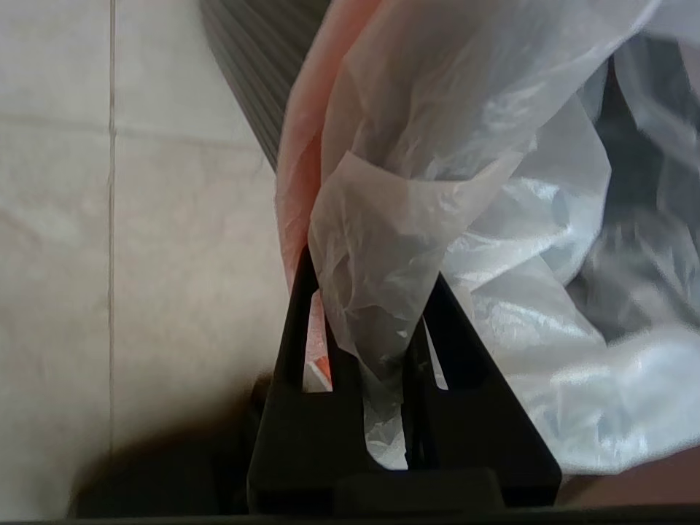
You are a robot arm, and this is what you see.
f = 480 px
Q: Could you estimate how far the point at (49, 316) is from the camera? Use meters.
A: 0.422 m.
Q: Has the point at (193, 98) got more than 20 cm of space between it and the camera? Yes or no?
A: Yes.
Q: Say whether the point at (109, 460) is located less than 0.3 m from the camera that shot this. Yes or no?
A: No.
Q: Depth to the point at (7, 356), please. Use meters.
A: 0.436 m.
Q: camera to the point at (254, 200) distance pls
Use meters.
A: 0.414 m.
